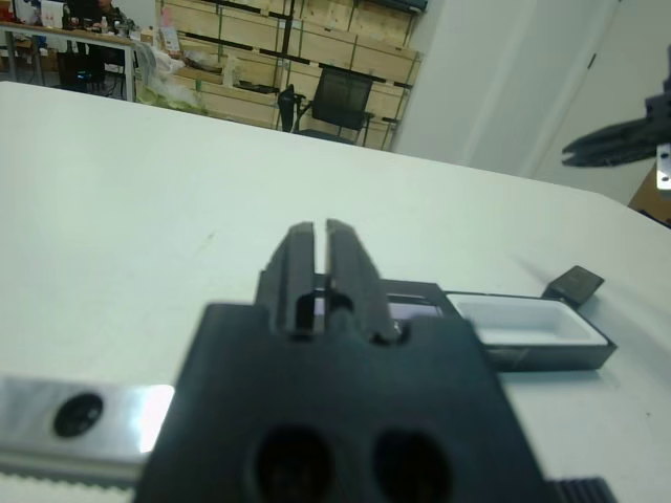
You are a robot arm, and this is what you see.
* **pixel 307,181 z-depth:** 0.41 m
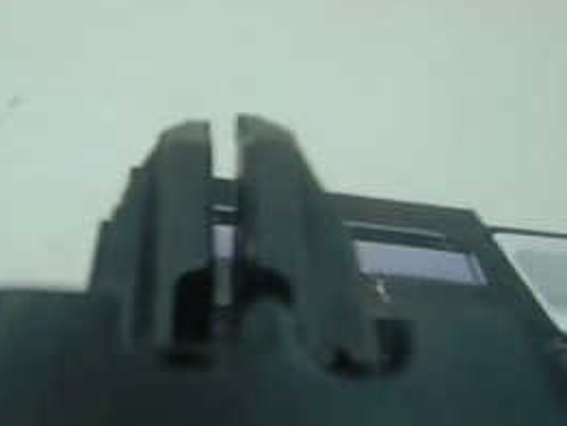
* **pixel 349,27 z-depth:** 0.43 m
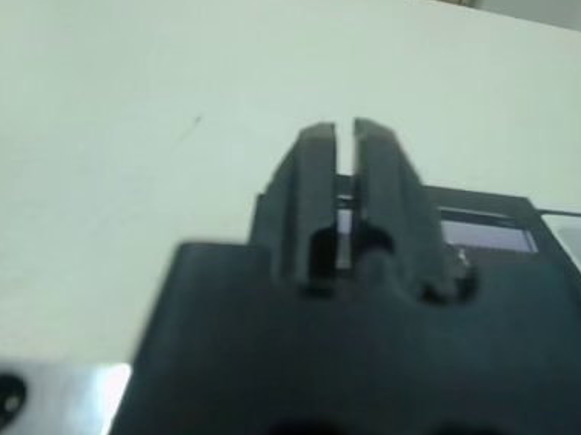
* **pixel 137,86 z-depth:** 0.27 m
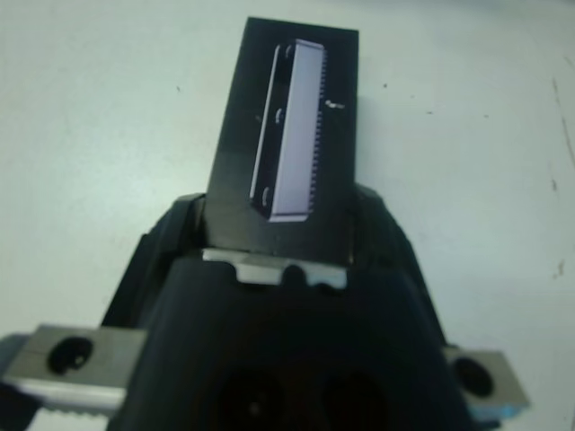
* **pixel 487,255 z-depth:** 0.14 m
